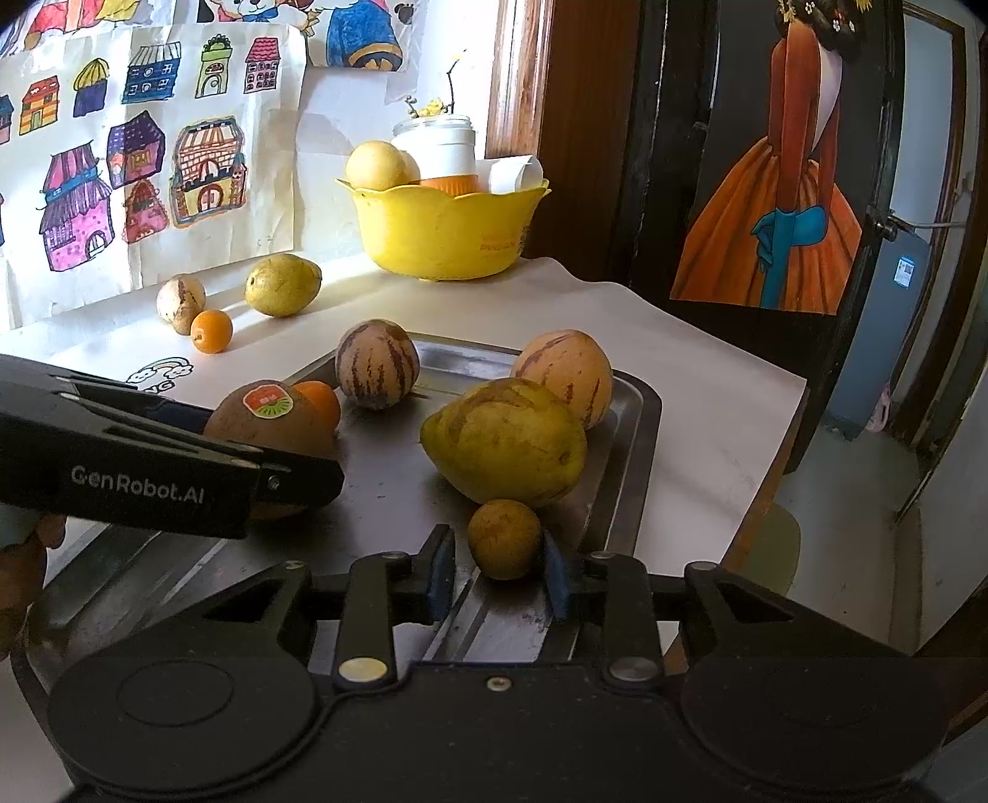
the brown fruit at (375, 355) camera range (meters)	0.233
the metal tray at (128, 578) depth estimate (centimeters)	13.8
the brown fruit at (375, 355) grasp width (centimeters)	4.5
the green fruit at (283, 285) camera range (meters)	0.322
